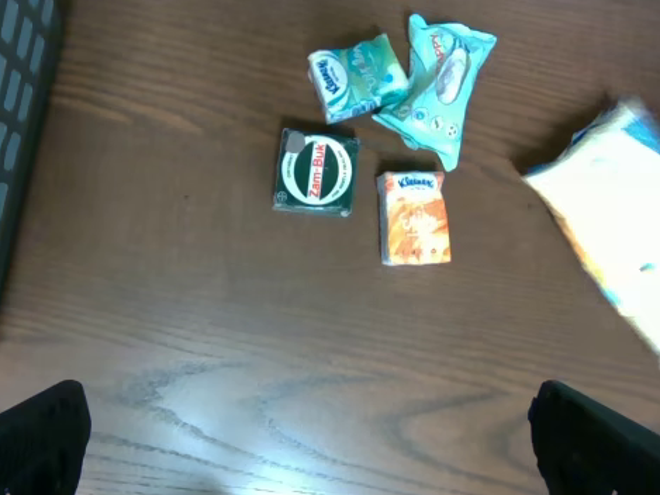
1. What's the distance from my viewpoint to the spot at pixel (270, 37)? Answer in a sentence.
The camera is separated from the spot at pixel (270, 37) by 388mm.
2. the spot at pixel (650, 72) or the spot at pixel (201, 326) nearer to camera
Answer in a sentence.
Between the spot at pixel (650, 72) and the spot at pixel (201, 326), the one closer to the camera is the spot at pixel (201, 326).
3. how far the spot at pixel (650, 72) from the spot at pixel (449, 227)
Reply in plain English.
Straight-line distance, the spot at pixel (650, 72) to the spot at pixel (449, 227): 248mm.
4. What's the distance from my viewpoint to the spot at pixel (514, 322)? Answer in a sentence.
The camera depth at the spot at pixel (514, 322) is 401mm.
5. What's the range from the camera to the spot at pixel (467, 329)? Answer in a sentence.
The range from the camera to the spot at pixel (467, 329) is 395mm.
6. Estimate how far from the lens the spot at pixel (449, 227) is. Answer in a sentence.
The distance from the camera to the spot at pixel (449, 227) is 399mm.
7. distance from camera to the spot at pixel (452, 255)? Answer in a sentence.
The range from the camera to the spot at pixel (452, 255) is 397mm.
